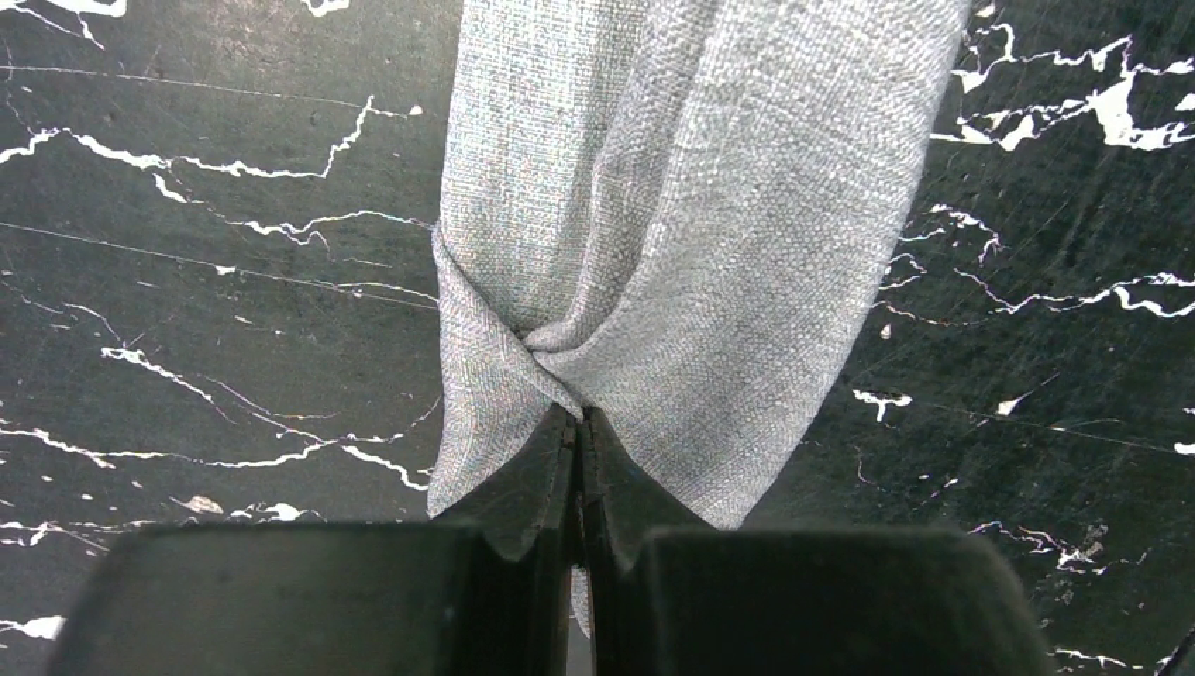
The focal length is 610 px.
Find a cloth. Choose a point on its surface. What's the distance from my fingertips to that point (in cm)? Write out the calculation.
Where the fingertips would meet: at (576, 416), depth ≈ 14.9 cm
Cloth: at (691, 134), depth ≈ 12.5 cm
Ahead = object depth - fingertip depth = 12.5 - 14.9 = -2.4 cm
Right of the fingertips ≈ 2.4 cm
Down from the fingertips ≈ -6.1 cm
Total distance = √(ahead² + right² + down²) = √((-2.4)² + 2.4² + (-6.1)²) = 7.0 cm
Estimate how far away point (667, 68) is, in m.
0.122
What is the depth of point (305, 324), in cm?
14.7
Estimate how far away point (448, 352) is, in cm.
14.1
